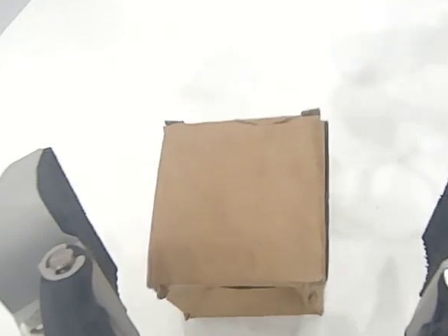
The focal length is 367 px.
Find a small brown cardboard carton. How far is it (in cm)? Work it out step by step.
Location: (240, 224)
Edges: (152, 213), (328, 213)
Size in pixels = 328 - 152 = 176 px
Physical size ≈ 7.2 cm
Distance from the camera = focal length * physical size / size in pixels = 367 * 7.2 / 176 = 15.0 cm
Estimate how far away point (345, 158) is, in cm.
25.7
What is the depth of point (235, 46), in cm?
31.9
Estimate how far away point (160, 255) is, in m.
0.144
